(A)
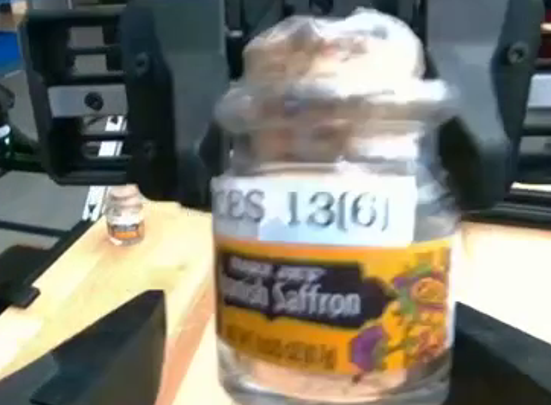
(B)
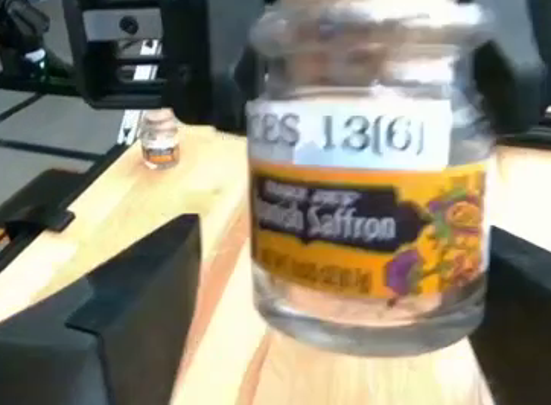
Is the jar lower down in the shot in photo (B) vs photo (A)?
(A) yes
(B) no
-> B
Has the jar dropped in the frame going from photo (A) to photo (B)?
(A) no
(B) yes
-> A
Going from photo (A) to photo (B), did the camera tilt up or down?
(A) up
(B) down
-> B
